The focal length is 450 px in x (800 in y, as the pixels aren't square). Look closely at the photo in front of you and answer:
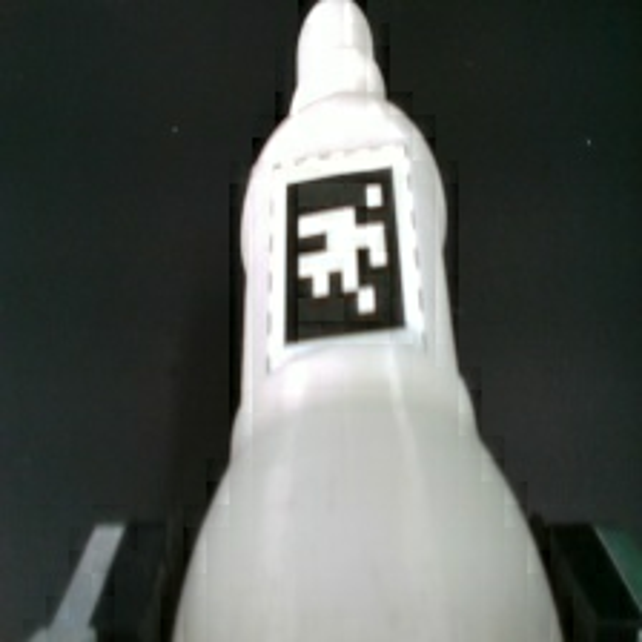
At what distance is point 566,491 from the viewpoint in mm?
113

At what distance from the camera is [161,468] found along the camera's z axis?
0.359 feet

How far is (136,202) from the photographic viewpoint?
12.7 cm

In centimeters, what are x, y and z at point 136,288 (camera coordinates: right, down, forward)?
(-5.0, -0.4, 12.1)

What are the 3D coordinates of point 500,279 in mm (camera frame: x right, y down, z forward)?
(49, -6, 127)

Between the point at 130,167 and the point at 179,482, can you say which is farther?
the point at 130,167

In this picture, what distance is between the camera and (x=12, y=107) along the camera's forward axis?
0.433 ft

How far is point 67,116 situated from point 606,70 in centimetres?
16.8

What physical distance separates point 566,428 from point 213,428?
0.090 meters

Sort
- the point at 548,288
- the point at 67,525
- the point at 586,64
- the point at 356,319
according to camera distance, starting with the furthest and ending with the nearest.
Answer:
the point at 586,64, the point at 548,288, the point at 67,525, the point at 356,319

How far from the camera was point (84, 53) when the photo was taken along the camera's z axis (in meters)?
0.138

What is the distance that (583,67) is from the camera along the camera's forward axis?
0.147m

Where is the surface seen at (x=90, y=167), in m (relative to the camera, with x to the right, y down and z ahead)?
(-0.067, -0.024, 0.129)

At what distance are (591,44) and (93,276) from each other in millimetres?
159

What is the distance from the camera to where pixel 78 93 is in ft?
0.441

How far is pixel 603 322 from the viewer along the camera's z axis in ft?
0.411

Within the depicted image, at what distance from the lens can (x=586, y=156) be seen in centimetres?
13.9

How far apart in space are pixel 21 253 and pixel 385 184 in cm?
10.2

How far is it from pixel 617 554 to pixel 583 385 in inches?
2.06

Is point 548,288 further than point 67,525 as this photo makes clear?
Yes

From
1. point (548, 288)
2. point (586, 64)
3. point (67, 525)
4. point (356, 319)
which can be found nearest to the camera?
point (356, 319)

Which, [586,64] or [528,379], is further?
[586,64]
